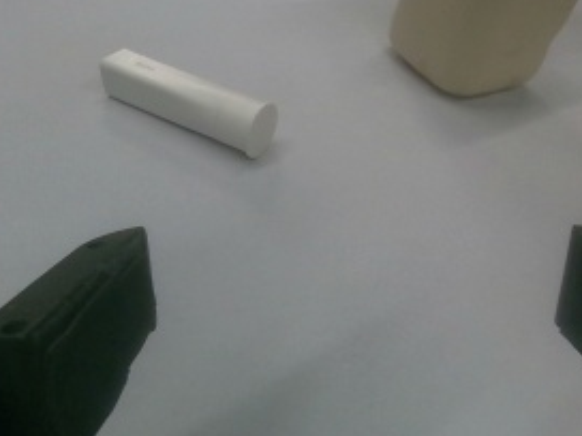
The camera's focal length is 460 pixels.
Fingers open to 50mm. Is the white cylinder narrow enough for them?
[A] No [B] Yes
B
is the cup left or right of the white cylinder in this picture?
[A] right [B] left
A
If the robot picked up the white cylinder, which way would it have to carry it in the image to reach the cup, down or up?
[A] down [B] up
B
